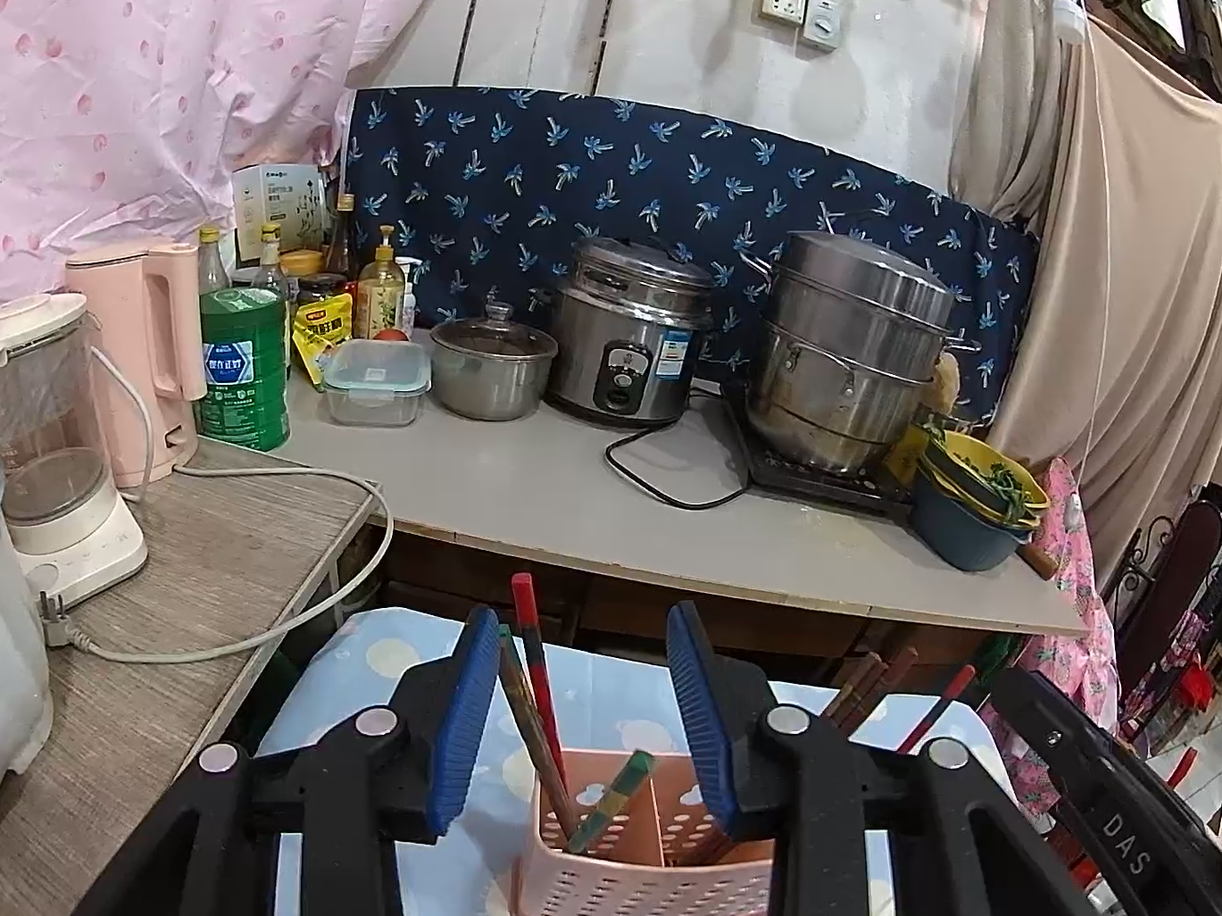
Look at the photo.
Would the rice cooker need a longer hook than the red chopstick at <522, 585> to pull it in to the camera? Yes
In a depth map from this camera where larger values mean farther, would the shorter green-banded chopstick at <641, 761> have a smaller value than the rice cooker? Yes
